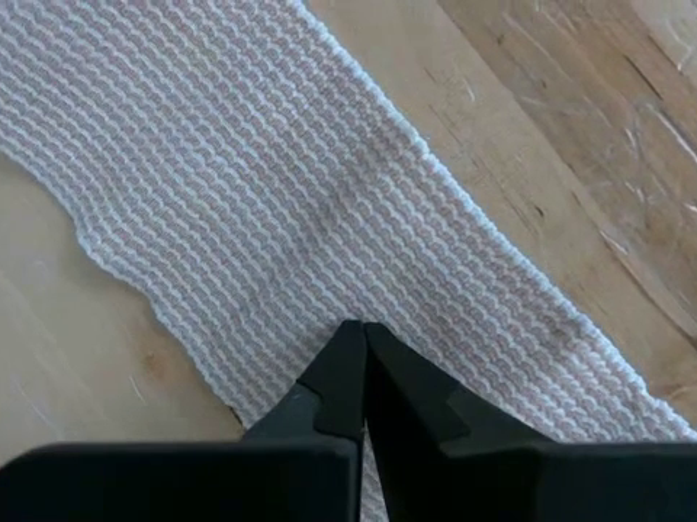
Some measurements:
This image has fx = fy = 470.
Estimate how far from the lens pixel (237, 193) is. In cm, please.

10.9 cm

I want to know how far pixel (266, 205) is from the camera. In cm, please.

10.9 cm

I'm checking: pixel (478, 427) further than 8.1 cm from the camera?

No

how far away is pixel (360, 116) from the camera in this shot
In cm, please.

10.6 cm

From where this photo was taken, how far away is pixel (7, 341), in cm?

11.6 cm

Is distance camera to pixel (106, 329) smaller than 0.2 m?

Yes

